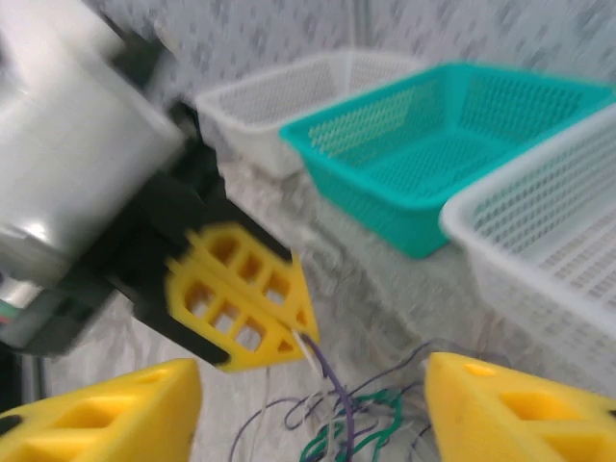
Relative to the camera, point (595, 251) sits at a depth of 37.8 cm.
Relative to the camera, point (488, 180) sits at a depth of 33.0 cm.
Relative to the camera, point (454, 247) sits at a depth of 42.2 cm.
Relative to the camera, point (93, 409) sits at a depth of 7.2 cm.
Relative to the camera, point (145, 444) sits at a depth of 6.5 cm.
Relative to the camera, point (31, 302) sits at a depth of 11.1 cm.
